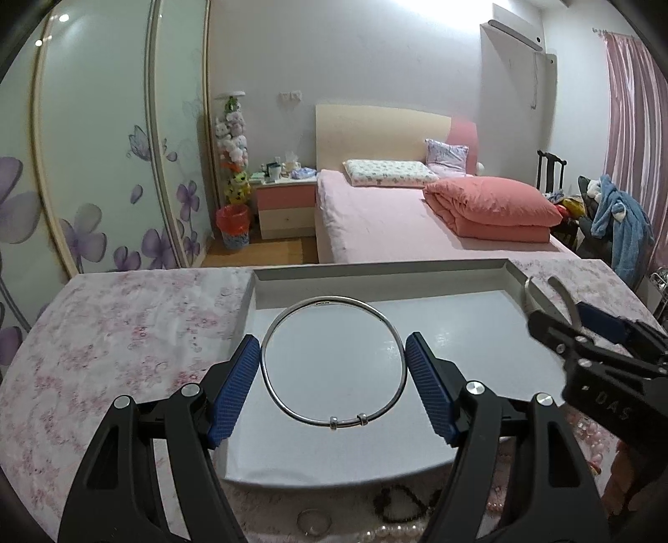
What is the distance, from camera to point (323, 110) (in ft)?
5.75

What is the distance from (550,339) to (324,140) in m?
2.08

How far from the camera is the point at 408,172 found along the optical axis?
67.20 inches

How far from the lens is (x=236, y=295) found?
28.5 centimetres

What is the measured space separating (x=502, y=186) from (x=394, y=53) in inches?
59.69

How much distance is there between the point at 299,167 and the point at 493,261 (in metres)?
1.87

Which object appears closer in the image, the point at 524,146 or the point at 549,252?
the point at 549,252

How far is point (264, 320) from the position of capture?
0.25 m

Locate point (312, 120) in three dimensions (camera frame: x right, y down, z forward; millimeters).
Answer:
(-171, -1221, 1837)

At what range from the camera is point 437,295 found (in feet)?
0.93

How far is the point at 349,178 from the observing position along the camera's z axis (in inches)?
72.12

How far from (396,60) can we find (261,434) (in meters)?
2.44

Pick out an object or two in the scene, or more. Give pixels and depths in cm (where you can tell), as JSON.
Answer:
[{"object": "thin silver round bangle", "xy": [292, 411]}, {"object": "small ring", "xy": [312, 522]}, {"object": "dark bracelet", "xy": [400, 501]}, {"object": "grey tray", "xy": [375, 270], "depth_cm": 28.2}]

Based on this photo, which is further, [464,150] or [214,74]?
[464,150]

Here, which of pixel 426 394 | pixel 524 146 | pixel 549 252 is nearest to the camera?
pixel 426 394

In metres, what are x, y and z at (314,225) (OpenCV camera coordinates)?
(-0.142, -0.352, 1.953)

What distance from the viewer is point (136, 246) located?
0.97 meters

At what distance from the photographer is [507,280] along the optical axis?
0.29 m
